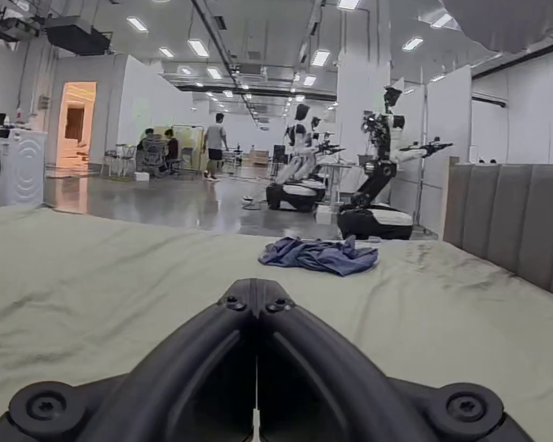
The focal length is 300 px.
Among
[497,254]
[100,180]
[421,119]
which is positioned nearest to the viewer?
[497,254]

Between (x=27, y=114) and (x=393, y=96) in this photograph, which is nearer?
(x=393, y=96)

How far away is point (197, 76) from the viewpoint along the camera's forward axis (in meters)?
8.025

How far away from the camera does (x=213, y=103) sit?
8.069 m

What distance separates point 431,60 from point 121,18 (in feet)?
32.850

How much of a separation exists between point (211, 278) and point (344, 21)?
699.9 centimetres

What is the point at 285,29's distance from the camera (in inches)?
309.79

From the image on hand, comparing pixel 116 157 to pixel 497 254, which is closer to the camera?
pixel 497 254

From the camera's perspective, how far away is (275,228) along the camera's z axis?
3470 mm

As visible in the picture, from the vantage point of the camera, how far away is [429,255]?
1.046m

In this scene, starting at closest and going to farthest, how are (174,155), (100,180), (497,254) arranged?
(497,254) < (100,180) < (174,155)

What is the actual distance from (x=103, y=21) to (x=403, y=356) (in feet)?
33.224

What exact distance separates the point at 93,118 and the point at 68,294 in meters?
7.914

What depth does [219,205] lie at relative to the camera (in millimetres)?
4551

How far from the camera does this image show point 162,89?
315.29 inches

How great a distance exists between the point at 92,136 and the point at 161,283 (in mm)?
7828

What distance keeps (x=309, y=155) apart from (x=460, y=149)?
7.207 feet

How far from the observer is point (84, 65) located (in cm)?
623.0

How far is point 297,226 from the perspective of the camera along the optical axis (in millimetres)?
3606

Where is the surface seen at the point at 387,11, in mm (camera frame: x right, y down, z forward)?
(2676, -4655, 5565)

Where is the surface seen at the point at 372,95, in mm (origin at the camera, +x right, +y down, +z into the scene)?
(2115, -2635, 5988)

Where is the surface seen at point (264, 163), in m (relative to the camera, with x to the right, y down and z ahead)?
(-0.313, -1.566, 8.260)

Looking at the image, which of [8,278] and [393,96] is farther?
[393,96]
